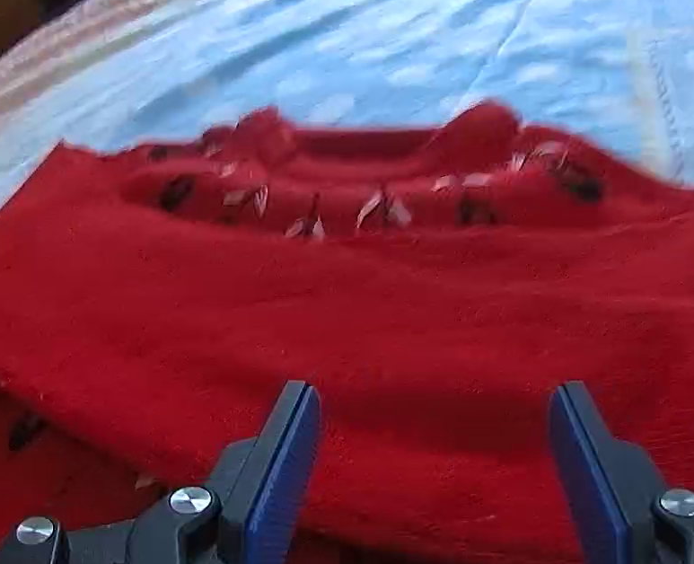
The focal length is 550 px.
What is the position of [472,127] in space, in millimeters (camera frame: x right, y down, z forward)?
(62, -77, 263)

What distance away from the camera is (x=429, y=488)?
14.3 centimetres

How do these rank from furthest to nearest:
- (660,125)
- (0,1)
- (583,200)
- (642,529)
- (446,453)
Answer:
(0,1)
(660,125)
(583,200)
(446,453)
(642,529)

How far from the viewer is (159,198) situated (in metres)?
0.296

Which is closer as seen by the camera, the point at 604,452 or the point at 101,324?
the point at 604,452

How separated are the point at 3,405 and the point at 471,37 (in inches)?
14.67

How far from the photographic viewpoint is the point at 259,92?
14.97 inches

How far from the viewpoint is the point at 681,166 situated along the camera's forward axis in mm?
230

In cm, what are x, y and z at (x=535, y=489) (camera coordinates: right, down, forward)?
(4.9, 5.7, 13.5)

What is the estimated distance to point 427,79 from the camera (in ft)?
1.098

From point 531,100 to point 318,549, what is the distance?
0.846ft

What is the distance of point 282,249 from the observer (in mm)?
230

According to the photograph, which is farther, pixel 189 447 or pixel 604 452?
pixel 189 447

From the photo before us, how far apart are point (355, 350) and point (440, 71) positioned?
0.754ft

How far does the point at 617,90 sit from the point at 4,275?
361mm

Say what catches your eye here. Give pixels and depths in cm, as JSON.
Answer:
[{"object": "small red knit sweater", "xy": [337, 333], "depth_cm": 19.1}]

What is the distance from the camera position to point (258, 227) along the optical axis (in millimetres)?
257

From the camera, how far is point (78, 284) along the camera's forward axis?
24.5 cm
